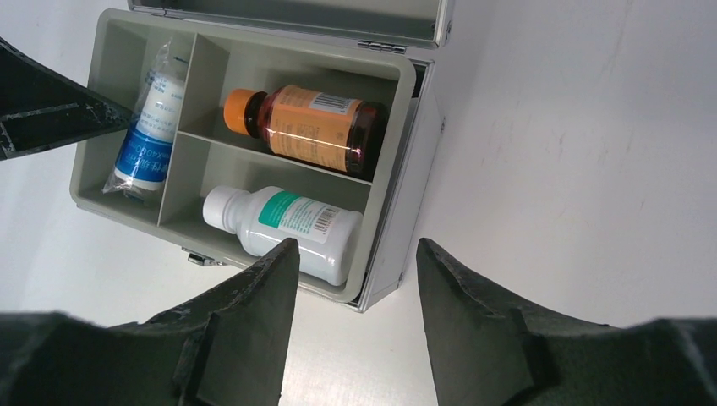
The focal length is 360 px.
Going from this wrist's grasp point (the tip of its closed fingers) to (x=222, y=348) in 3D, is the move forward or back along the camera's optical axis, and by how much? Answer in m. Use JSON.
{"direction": "back", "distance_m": 0.084}

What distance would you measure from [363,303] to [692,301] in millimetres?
249

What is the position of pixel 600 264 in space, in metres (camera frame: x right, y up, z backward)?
(0.190, -0.048, -0.286)

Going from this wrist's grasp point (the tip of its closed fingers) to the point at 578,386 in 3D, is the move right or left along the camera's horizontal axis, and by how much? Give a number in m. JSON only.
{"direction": "right", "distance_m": 0.030}

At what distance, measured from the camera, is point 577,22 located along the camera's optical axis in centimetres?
30.7

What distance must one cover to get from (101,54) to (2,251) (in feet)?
1.309

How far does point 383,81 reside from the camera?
23.3 centimetres

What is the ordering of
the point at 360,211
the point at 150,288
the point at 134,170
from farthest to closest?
the point at 150,288, the point at 134,170, the point at 360,211

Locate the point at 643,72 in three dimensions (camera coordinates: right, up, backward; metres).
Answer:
(0.227, 0.106, -0.290)

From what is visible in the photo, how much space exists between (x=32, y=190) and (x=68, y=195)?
0.067m

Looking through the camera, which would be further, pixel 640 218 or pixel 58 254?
pixel 58 254

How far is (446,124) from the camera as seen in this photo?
331mm

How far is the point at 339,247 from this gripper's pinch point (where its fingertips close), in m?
0.064

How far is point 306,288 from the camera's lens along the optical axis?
225 mm

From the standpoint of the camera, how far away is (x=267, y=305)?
0.096 meters

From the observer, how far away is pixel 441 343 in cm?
10.5

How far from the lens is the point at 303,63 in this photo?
0.243 metres

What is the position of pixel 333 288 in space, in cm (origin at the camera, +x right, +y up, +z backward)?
(-1.7, -5.2, -22.2)

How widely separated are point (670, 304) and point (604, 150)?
0.411 feet

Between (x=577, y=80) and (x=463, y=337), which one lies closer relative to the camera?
(x=463, y=337)

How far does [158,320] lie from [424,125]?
20.0 cm

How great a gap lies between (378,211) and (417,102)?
7.0 centimetres

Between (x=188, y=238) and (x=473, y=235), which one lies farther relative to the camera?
(x=473, y=235)

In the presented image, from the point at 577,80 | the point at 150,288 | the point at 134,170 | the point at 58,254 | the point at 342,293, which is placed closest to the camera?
the point at 342,293

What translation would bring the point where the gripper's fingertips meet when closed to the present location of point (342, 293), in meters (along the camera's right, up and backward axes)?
(-0.009, -0.037, -0.067)

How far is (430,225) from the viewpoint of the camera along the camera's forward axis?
32.7 centimetres

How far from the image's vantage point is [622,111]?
29.2cm
